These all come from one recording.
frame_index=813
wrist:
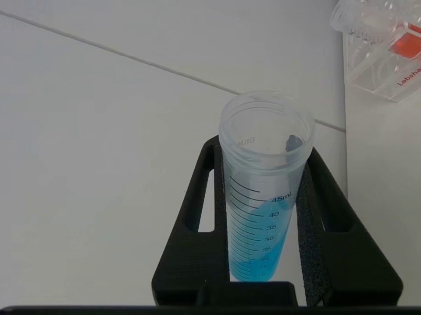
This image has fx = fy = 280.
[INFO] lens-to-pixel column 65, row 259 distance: 28cm
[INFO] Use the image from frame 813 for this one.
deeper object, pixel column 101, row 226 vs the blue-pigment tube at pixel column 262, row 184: Pixel column 101, row 226
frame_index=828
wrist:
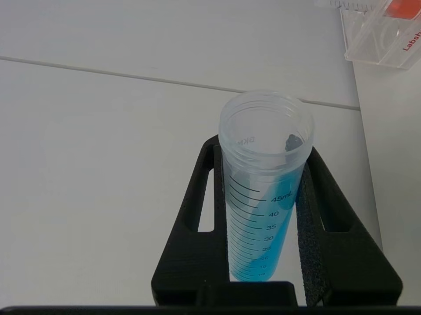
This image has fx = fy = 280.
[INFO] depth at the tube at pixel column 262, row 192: 11cm
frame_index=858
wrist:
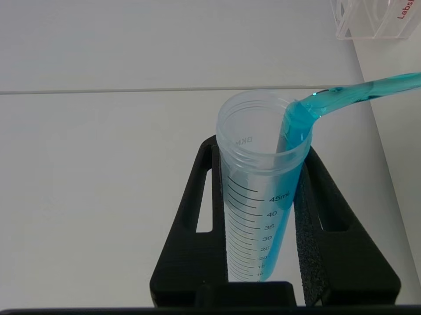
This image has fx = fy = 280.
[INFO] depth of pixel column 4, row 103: 41cm
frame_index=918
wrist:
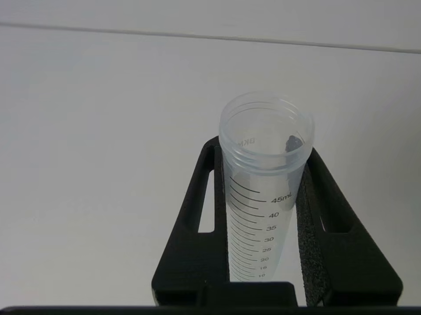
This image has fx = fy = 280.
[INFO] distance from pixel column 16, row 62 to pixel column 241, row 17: 30cm
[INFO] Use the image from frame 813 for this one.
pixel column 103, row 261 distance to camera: 29cm
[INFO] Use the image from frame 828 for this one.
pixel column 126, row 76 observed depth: 40cm
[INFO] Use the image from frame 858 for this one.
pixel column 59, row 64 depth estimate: 43cm
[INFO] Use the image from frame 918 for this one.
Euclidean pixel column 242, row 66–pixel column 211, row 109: 7cm
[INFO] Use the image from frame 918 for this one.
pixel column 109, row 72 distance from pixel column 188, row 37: 11cm
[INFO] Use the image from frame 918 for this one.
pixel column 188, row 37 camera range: 37cm
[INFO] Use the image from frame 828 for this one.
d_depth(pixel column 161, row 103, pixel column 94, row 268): 9cm
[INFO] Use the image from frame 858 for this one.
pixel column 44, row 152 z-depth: 38cm
